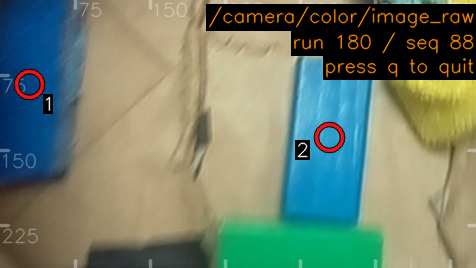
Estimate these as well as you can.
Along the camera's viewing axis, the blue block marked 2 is 7 inches out.
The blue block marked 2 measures 1 inch across.
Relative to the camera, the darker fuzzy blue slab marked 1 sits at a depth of 7 inches.
